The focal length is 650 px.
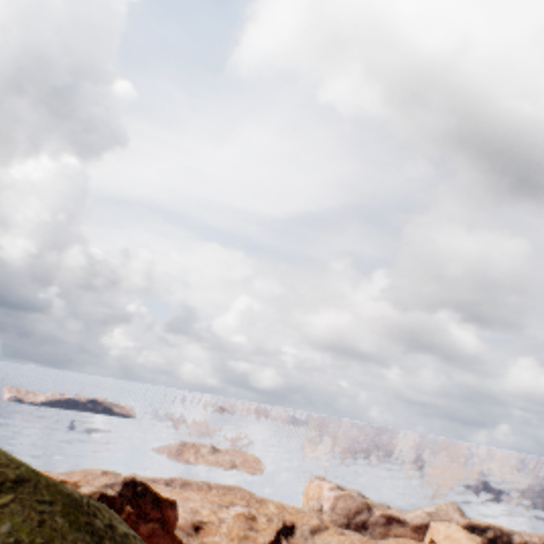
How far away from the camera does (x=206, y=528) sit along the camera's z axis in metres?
62.6

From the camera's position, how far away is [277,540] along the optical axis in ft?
204

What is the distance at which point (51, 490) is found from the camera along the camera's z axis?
23.7 metres

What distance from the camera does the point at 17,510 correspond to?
21549 mm

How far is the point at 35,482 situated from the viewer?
925 inches
